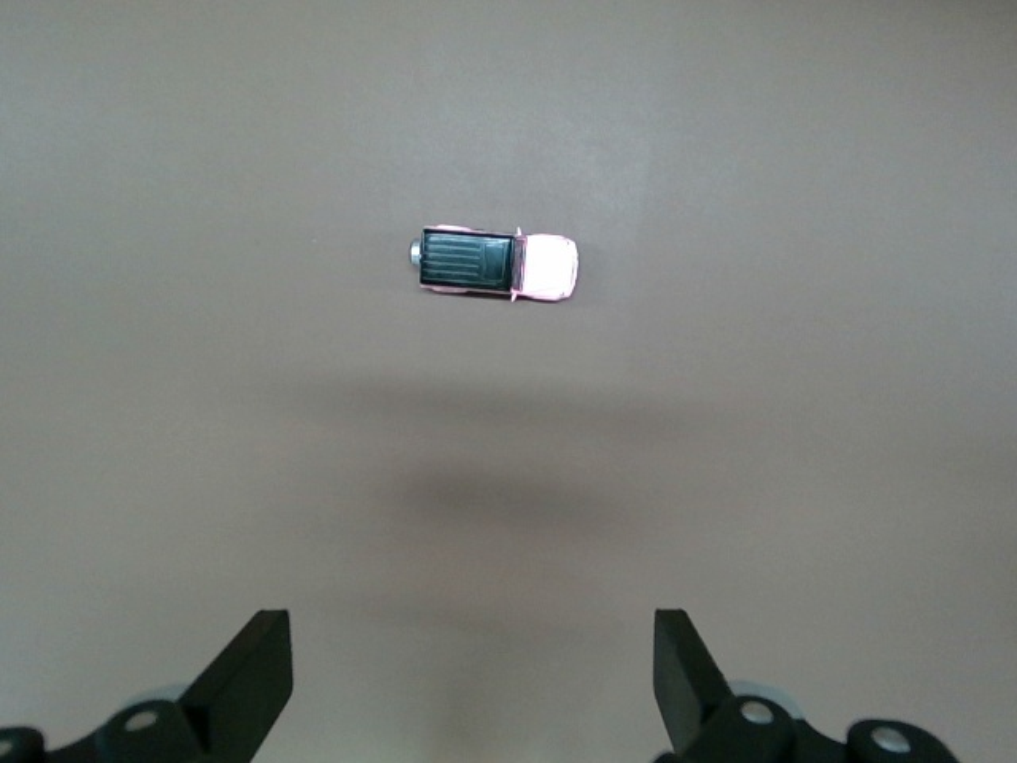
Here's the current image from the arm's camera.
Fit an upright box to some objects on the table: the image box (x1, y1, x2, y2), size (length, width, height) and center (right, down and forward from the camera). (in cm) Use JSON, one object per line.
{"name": "pink toy car", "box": [410, 226, 578, 300], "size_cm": [13.0, 5.0, 4.4], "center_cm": [-1.0, -9.4, 49.4]}

